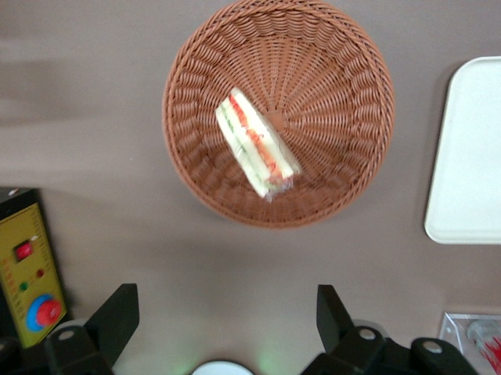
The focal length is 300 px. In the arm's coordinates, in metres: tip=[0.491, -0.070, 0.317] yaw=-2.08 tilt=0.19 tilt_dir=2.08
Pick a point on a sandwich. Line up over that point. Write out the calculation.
Sandwich: pixel (257, 142)
Where the gripper would land: (257, 183)
Offset right in the image ≈ -0.003 m
Offset up in the image ≈ 0.042 m
Image right, in the arm's axes = (cos(yaw), sin(yaw)) = (cos(-2.08), sin(-2.08)) = (-0.487, -0.873)
Image up, in the arm's axes = (-sin(yaw), cos(yaw)) = (0.873, -0.487)
Move = offset right * image right + offset up * image up = -0.003 * (-0.487, -0.873) + 0.042 * (0.873, -0.487) = (0.038, -0.018) m
Goal = tip + move = (0.491, -0.070) + (0.038, -0.018) = (0.529, -0.088) m
Distance to move = sqrt(0.038^2 + (-0.018)^2) = 0.042 m
Lined up before the move (within 0.02 m)? 0.042 >= 0.02, so no
